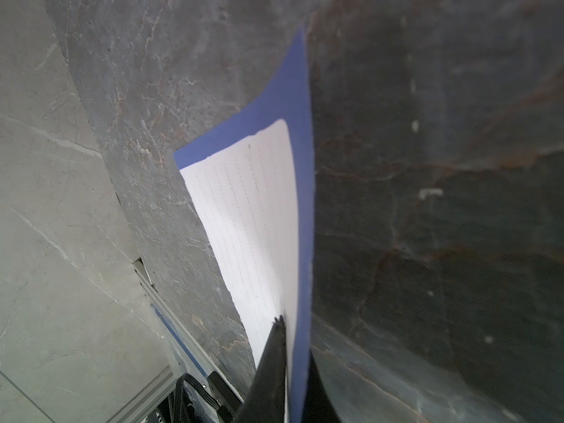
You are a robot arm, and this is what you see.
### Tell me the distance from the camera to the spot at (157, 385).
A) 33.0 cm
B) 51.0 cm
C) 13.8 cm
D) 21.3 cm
B

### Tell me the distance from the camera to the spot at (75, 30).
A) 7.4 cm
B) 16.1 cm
B

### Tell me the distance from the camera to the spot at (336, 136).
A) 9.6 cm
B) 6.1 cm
B

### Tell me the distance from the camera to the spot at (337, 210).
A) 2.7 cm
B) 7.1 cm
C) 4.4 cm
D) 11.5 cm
B

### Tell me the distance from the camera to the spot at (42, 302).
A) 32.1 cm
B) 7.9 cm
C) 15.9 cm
A

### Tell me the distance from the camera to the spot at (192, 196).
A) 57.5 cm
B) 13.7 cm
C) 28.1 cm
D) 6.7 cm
B

